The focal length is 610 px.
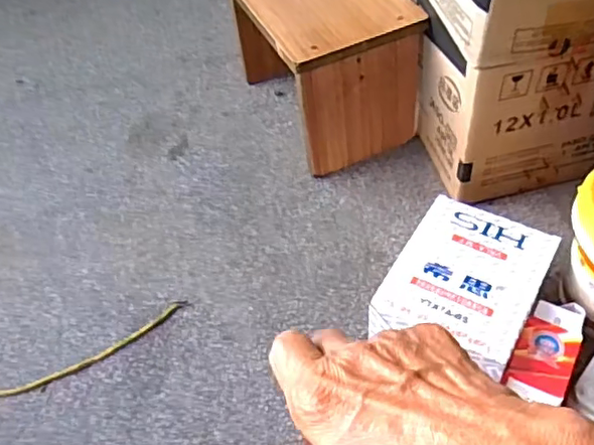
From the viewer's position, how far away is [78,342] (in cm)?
77.5

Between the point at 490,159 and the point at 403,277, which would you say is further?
the point at 490,159

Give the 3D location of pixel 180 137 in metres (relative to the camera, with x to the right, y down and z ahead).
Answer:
(-0.192, -0.141, 1.020)

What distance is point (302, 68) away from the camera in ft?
2.551

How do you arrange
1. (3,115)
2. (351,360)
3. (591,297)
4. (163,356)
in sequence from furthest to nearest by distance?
(3,115) > (163,356) > (591,297) > (351,360)

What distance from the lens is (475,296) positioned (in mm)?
659

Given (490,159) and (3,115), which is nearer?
(490,159)

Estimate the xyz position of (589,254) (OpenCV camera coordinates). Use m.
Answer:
(0.310, 0.034, 0.633)

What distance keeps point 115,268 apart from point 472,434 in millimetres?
710

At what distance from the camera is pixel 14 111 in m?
1.109

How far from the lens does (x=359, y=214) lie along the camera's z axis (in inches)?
34.39

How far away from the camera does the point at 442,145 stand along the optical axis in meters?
0.859

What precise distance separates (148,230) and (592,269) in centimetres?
58.9

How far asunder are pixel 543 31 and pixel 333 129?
317 millimetres

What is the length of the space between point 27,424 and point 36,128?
56.1 cm

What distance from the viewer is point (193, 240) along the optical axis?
869 mm

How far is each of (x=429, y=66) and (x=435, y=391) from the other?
0.687 meters

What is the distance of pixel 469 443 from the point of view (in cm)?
20.5

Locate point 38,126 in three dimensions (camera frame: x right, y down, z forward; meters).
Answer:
(-0.450, -0.167, 1.079)

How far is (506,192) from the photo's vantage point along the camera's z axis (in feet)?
2.834

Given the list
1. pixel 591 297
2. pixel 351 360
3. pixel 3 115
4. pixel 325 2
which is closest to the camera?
pixel 351 360

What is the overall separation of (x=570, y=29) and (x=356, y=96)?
29.1 centimetres
